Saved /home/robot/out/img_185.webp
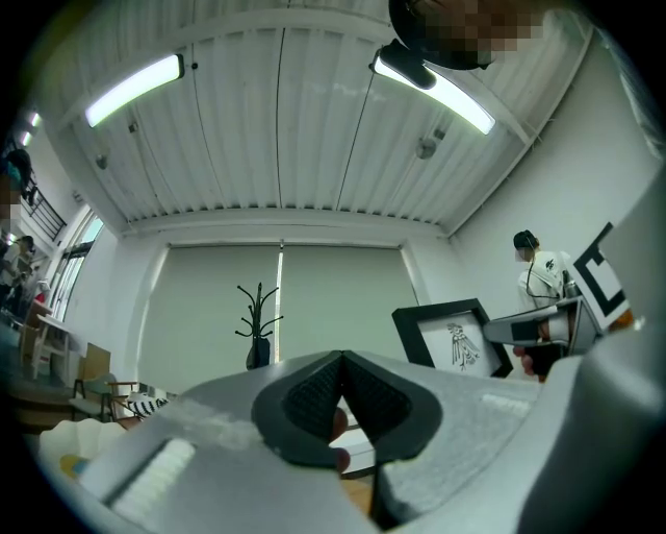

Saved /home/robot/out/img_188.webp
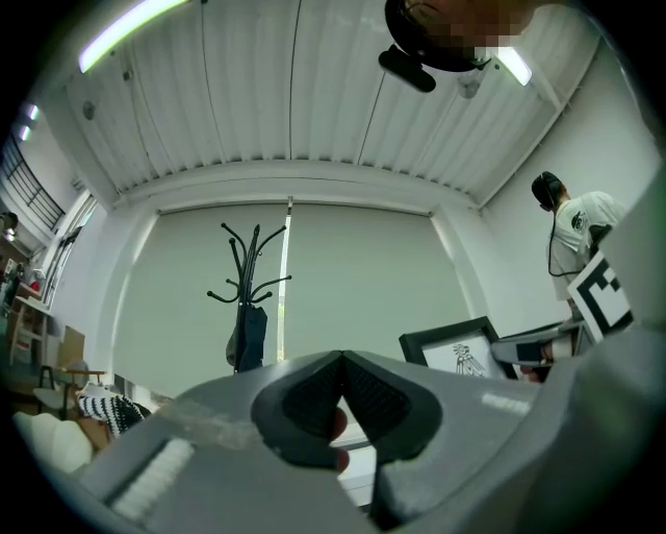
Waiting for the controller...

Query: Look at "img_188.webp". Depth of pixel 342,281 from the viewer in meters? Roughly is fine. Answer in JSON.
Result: {"value_m": 1.2}
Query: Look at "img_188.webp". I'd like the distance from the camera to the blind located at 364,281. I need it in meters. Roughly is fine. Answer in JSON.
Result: {"value_m": 1.2}
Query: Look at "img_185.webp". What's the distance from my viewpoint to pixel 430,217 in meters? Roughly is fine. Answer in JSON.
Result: {"value_m": 2.2}
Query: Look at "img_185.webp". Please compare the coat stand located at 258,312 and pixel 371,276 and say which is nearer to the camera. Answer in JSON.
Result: {"value": "coat stand located at 258,312"}
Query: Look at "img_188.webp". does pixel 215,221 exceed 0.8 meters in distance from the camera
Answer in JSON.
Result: {"value": true}
